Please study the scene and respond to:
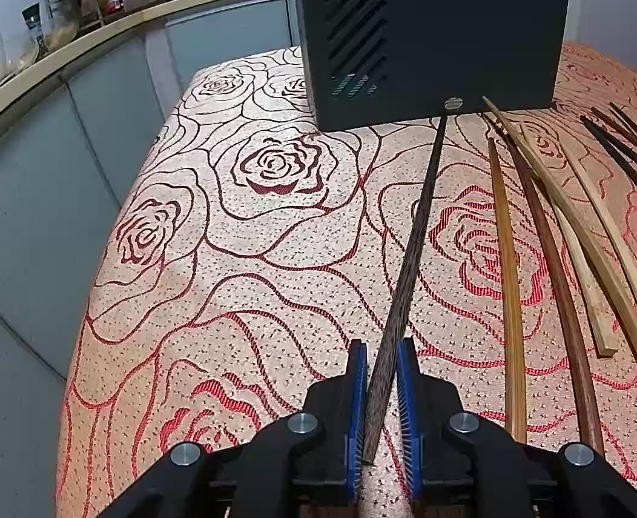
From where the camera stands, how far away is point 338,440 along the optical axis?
2.95 inches

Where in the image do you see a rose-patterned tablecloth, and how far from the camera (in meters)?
(268, 234), 0.186 meters

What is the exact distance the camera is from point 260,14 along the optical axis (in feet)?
2.92

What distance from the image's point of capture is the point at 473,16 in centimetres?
20.2

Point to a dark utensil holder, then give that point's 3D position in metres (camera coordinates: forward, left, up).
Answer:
(438, 41), at (0.216, -0.077, 0.151)

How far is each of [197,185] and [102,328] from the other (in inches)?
4.45

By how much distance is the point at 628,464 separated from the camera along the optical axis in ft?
0.26

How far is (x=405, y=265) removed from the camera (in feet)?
0.52

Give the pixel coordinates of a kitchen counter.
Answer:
(14,70)

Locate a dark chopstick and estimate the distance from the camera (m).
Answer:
(414, 247), 0.166 m

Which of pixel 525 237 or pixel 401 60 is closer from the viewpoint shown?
pixel 525 237

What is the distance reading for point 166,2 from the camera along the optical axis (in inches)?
33.32

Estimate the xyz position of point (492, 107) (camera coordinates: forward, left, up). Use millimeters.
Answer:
(237, -124, 113)

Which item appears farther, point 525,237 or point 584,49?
point 584,49

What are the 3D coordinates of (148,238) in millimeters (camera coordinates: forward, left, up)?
(203, 100, 12)

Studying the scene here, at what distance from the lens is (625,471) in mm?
77

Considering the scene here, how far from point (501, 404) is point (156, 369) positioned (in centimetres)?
13.2

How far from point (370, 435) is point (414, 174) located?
15.0cm

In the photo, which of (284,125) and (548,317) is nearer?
(548,317)

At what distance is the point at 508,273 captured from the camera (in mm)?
143

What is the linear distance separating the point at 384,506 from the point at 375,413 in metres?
0.03
